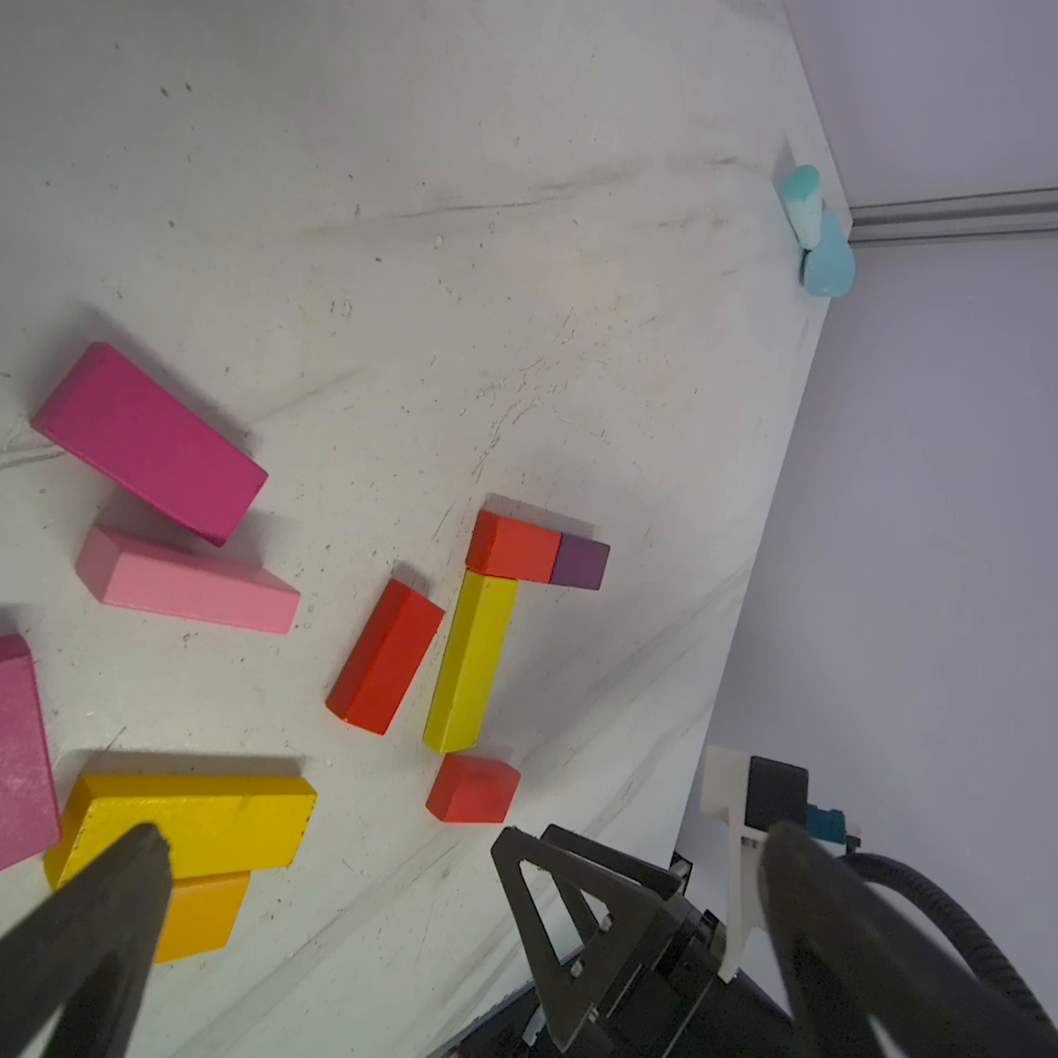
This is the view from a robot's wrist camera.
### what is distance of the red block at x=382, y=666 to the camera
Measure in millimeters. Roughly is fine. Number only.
261

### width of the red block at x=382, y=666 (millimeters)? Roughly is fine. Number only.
31

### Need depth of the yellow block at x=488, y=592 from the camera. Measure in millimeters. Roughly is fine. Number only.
305

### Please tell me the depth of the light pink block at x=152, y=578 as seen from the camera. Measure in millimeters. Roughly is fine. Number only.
169

